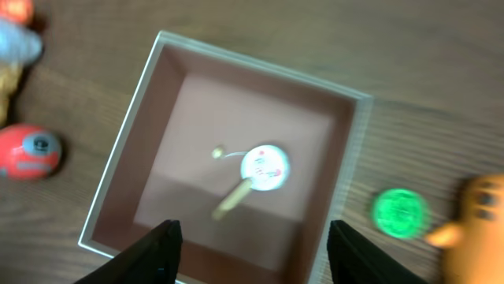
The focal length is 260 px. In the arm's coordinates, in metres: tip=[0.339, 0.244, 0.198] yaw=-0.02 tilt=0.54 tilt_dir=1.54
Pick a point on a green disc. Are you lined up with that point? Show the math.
Green disc: at (399, 207)
Where the gripper would land: (249, 192)
Error right in the picture ≈ 0.161 m
Error up in the picture ≈ -0.016 m
Picture right, in the arm's axes = (cos(yaw), sin(yaw)) = (cos(-0.02), sin(-0.02)) = (1.000, -0.020)
Picture up, in the arm's axes = (-sin(yaw), cos(yaw)) = (0.020, 1.000)
Move = error right * picture right + error up * picture up = 0.161 * (1.000, -0.020) + (-0.016) * (0.020, 1.000) = (0.161, -0.019) m
Target = tip + move = (0.339, 0.244) + (0.161, -0.019) = (0.500, 0.225) m
Length of the move = sqrt(0.161^2 + (-0.019)^2) = 0.162 m
Lined up (within 0.02 m)? 0.162 >= 0.02, so no
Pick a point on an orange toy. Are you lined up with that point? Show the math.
Orange toy: at (469, 237)
Where the gripper would land: (249, 192)
Error right in the picture ≈ 0.222 m
Error up in the picture ≈ -0.042 m
Picture right, in the arm's axes = (cos(yaw), sin(yaw)) = (cos(-0.02), sin(-0.02)) = (1.000, -0.020)
Picture up, in the arm's axes = (-sin(yaw), cos(yaw)) = (0.020, 1.000)
Move = error right * picture right + error up * picture up = 0.222 * (1.000, -0.020) + (-0.042) * (0.020, 1.000) = (0.221, -0.046) m
Target = tip + move = (0.339, 0.244) + (0.221, -0.046) = (0.560, 0.198) m
Length of the move = sqrt(0.221^2 + (-0.046)^2) = 0.226 m
Lined up (within 0.02 m)? 0.226 >= 0.02, so no
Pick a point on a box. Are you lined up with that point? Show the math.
Box: at (216, 98)
Where the gripper would land: (249, 192)
Error right in the picture ≈ -0.040 m
Error up in the picture ≈ 0.110 m
Picture right, in the arm's axes = (cos(yaw), sin(yaw)) = (cos(-0.02), sin(-0.02)) = (1.000, -0.020)
Picture up, in the arm's axes = (-sin(yaw), cos(yaw)) = (0.020, 1.000)
Move = error right * picture right + error up * picture up = -0.040 * (1.000, -0.020) + 0.110 * (0.020, 1.000) = (-0.038, 0.111) m
Target = tip + move = (0.339, 0.244) + (-0.038, 0.111) = (0.301, 0.355) m
Length of the move = sqrt((-0.038)^2 + 0.111^2) = 0.117 m
Lined up (within 0.02 m)? 0.117 >= 0.02, so no
